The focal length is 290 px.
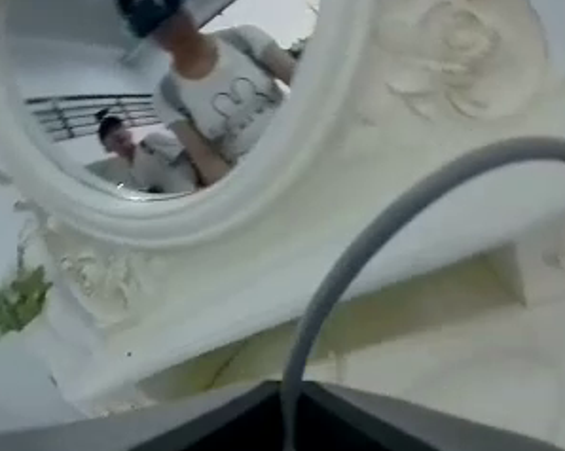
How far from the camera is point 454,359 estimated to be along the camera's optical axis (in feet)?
0.57

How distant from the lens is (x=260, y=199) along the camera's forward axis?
0.27m

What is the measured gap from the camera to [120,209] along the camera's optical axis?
31.8 cm

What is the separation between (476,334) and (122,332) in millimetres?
467

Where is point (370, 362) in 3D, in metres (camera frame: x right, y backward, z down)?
(0.074, -0.220, 0.116)

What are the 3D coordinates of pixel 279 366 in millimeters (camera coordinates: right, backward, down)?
(-4, -278, 147)

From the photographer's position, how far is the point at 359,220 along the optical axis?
266mm

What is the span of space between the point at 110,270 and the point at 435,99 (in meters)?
0.43

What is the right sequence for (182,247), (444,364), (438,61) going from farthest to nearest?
(182,247) → (438,61) → (444,364)

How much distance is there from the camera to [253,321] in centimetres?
20.7

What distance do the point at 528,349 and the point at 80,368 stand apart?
0.57 m

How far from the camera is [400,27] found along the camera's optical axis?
19.8 centimetres

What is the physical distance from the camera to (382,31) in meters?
0.20

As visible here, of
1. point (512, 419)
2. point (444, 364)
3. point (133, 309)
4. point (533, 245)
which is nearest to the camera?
point (512, 419)

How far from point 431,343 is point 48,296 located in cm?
57.3

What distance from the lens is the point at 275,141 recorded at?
0.818ft

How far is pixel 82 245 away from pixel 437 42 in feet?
1.52

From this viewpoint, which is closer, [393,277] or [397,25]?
[393,277]

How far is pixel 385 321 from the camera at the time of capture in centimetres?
24.8

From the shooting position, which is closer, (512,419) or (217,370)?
(512,419)

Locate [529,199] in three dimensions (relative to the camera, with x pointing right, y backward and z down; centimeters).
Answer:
(14.3, -13.4, -1.6)

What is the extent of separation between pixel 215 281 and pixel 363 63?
0.896ft

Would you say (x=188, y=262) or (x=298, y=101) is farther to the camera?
(x=188, y=262)
